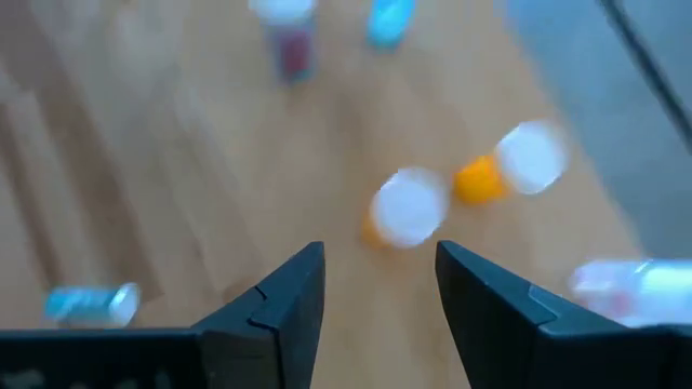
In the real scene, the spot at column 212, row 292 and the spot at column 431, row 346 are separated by 0.213 m, point to point.
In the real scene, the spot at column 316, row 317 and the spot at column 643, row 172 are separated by 1.482 m, point to point.
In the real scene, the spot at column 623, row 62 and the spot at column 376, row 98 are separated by 1.469 m, point to point.
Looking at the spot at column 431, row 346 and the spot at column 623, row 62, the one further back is the spot at column 623, row 62.
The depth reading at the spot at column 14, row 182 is 0.312 m.
